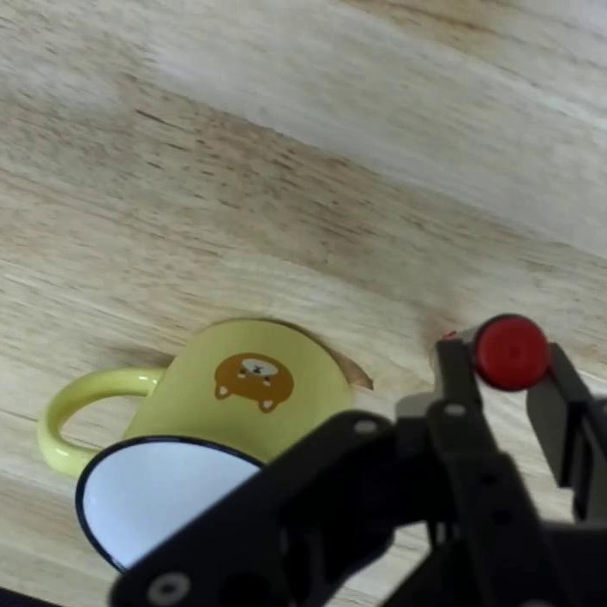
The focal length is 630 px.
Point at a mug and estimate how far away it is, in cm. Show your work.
Pixel: (250, 387)
Edge pixels: (75, 492), (298, 331)
Apparent span = √((298 - 75)² + (492 - 331)²) = 275 px
True span ≈ 10.6 cm
Depth = focal length × true span / apparent span = 630 × 10.6 / 275 = 24.3 cm
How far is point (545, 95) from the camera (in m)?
0.223
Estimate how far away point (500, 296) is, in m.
0.268
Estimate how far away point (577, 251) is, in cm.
25.3
